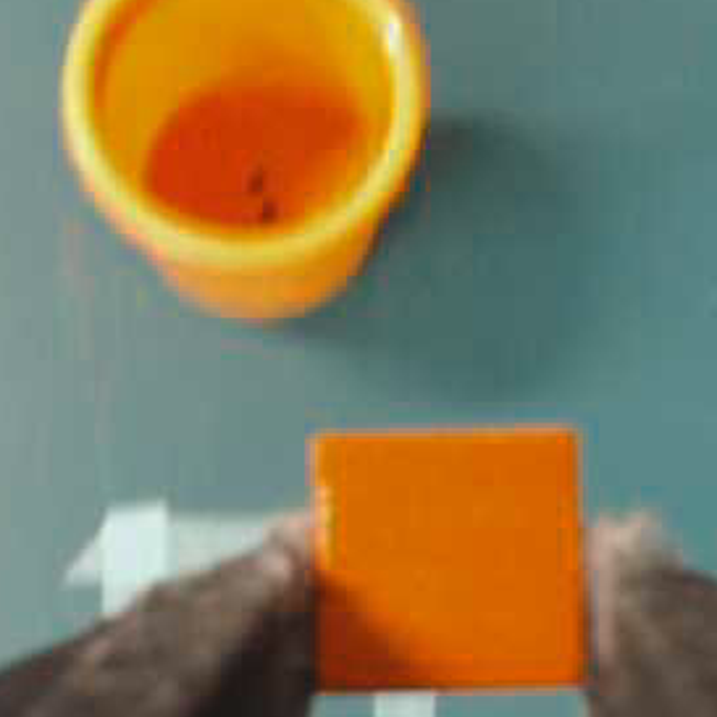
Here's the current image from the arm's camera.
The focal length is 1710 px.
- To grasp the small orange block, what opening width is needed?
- 0.024 metres.
